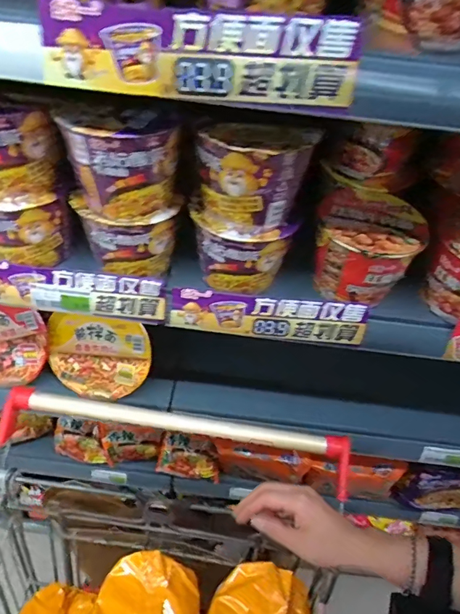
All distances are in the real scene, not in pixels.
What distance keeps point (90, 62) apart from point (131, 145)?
8.0cm

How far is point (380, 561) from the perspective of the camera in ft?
1.515

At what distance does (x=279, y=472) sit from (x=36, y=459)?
1.723 feet

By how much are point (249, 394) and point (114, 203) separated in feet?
1.517

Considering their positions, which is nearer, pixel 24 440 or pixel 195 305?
pixel 195 305

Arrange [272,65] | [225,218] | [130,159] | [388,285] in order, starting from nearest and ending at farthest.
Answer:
[272,65] → [130,159] → [225,218] → [388,285]

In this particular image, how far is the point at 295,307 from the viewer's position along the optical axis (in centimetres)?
55.9

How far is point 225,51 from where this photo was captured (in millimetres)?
349

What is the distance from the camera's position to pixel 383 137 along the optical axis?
1.721 ft

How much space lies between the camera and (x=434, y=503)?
0.945 m

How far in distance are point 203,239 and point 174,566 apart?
426 millimetres

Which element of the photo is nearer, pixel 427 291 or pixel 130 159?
pixel 130 159

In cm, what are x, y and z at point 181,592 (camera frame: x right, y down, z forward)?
(-6.2, 36.4, 57.4)

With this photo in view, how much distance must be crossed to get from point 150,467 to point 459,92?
89.6 centimetres

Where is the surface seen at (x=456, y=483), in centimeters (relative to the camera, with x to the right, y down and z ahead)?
(45.7, 35.6, 90.6)

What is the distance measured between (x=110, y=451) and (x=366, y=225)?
723 millimetres

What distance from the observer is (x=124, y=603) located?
21.70 inches

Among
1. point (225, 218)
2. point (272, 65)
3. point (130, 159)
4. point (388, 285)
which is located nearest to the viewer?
point (272, 65)

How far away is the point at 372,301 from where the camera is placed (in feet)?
1.849

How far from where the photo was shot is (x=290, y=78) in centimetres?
35.1

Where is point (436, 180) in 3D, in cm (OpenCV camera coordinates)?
(27.9, -17.1, 60.7)

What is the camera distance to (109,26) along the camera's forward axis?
347 mm

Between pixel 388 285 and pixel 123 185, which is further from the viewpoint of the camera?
pixel 388 285
